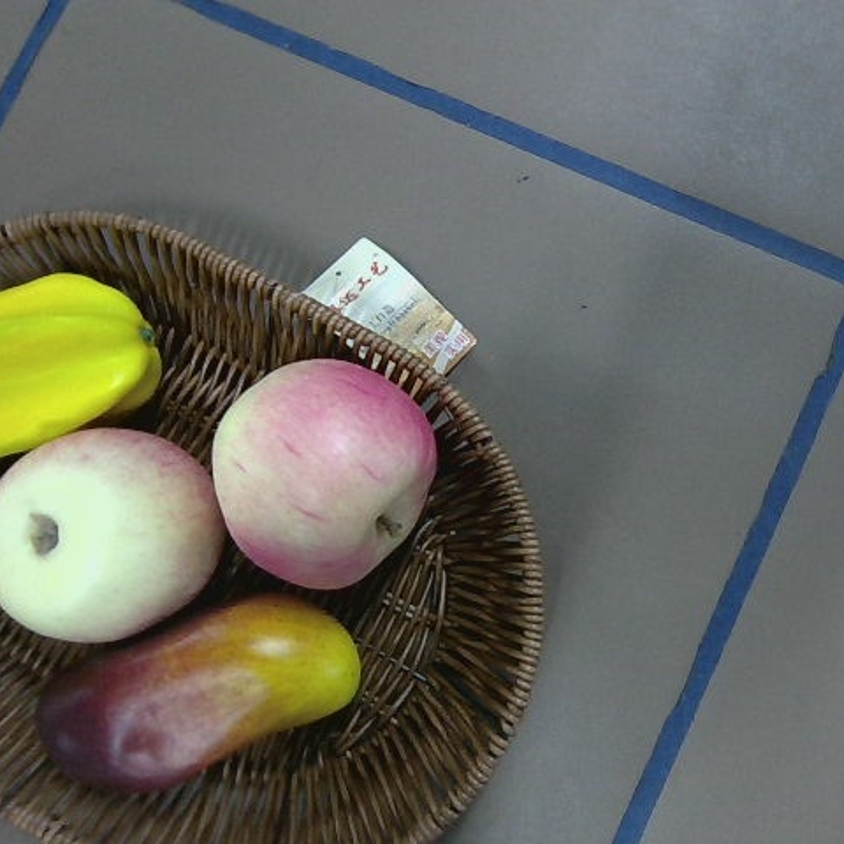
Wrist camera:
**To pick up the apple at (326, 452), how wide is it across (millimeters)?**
79 millimeters

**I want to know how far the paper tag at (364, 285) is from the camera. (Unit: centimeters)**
35.8 centimeters

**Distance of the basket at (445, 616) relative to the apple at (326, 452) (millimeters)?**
106 millimeters

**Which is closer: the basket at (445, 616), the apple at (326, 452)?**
the apple

